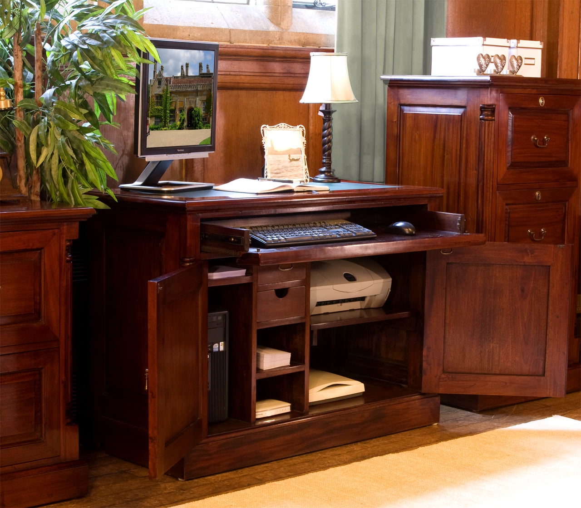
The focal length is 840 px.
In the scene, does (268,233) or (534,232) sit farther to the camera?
(534,232)

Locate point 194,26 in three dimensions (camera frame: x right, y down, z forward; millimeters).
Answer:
(-376, -897, 3307)

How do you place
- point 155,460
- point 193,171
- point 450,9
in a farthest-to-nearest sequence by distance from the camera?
point 450,9, point 193,171, point 155,460

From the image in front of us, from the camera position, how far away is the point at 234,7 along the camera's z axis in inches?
138

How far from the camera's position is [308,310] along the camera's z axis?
9.16 ft

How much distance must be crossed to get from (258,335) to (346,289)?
13.9 inches

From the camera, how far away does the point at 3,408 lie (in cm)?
231

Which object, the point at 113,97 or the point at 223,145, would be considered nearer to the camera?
the point at 113,97

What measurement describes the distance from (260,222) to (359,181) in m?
1.01

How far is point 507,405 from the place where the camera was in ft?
11.3

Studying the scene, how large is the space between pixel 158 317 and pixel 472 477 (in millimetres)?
1175

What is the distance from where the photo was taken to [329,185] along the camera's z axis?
10.3 feet

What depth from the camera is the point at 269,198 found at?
265cm

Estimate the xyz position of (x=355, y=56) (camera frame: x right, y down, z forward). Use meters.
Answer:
(0.28, -0.83, 3.55)

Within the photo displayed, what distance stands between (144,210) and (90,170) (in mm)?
231

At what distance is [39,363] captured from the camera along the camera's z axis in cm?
236

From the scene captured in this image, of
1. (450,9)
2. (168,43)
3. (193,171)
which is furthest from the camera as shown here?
(450,9)

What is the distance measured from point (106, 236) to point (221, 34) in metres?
1.06

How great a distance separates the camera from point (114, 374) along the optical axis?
277 cm

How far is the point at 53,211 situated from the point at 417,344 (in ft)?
4.76

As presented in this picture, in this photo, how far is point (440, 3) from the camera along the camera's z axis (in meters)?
3.74

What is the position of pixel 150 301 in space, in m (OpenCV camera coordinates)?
(-0.36, 0.12, 2.15)

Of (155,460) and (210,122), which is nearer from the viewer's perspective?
(155,460)
